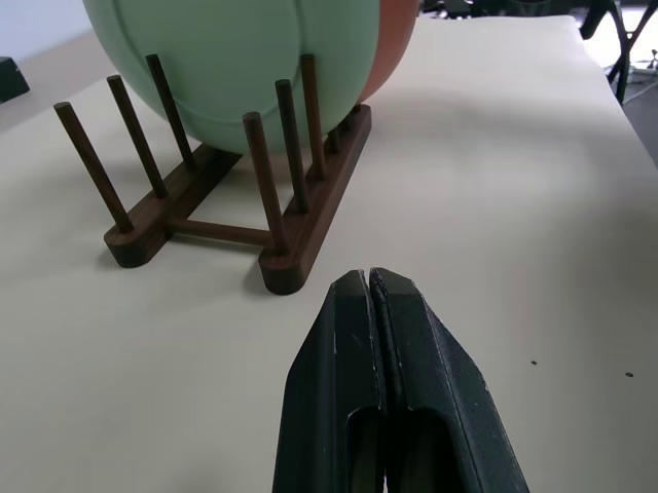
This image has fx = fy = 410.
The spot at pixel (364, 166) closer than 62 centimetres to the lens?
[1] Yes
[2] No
1

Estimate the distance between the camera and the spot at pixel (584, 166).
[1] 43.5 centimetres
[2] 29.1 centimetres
2

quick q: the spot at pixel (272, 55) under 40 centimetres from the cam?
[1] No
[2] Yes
2

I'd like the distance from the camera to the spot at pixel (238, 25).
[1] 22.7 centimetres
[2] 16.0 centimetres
1

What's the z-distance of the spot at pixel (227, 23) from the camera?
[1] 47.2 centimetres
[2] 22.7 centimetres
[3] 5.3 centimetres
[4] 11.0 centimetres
2

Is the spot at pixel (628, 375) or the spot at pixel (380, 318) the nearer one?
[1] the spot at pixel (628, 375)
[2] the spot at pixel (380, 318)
2

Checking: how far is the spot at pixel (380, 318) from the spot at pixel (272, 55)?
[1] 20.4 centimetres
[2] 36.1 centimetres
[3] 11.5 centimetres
1

